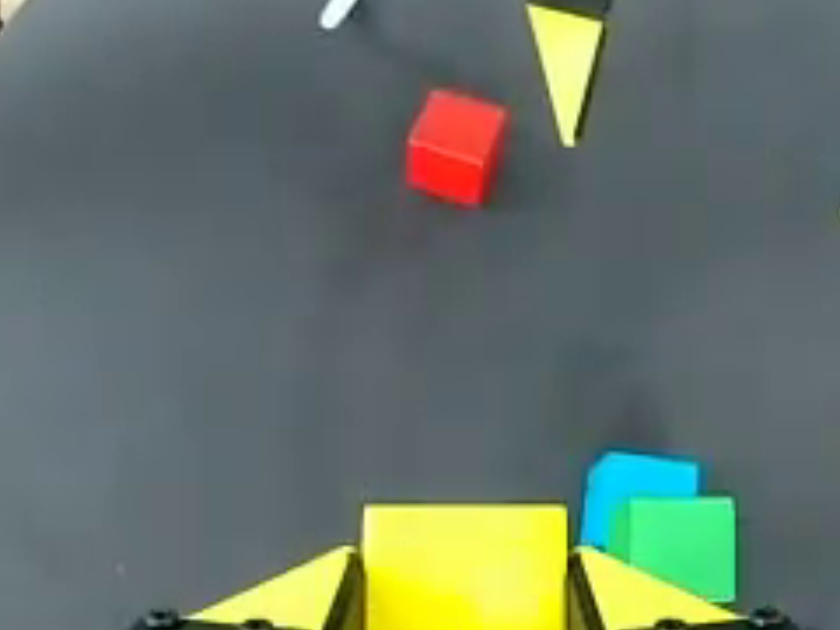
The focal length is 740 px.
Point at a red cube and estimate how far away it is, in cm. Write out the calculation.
Pixel: (456, 138)
Opposite edges: (438, 193), (469, 100)
Size in the image = sqrt((469 - 438)**2 + (193 - 100)**2) = 98 px
Real size ~ 3.8 cm
Depth = focal length * real size / size in the image = 740 * 3.8 / 98 = 28.7 cm
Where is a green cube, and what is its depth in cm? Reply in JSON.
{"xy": [673, 540], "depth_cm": 18.5}
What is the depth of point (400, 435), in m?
0.251
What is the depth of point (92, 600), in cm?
21.2
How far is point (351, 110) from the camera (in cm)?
31.3
